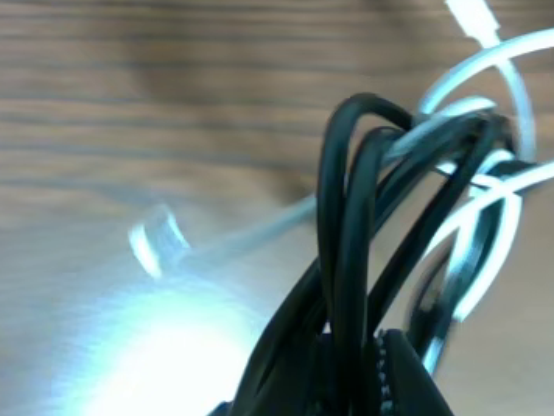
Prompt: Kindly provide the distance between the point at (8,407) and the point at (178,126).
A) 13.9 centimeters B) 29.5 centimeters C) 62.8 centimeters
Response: A) 13.9 centimeters

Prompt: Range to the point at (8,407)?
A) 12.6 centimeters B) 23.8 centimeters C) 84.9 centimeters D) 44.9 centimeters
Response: B) 23.8 centimeters

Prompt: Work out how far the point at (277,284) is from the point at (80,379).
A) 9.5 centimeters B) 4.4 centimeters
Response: A) 9.5 centimeters

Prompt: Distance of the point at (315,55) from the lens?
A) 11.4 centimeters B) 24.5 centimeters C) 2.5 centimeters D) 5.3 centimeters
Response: B) 24.5 centimeters

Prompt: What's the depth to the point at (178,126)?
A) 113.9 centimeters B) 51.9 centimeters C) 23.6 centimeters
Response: C) 23.6 centimeters

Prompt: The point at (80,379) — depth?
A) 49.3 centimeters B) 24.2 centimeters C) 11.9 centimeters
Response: B) 24.2 centimeters

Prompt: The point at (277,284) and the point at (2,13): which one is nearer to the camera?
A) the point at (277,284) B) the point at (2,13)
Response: B) the point at (2,13)

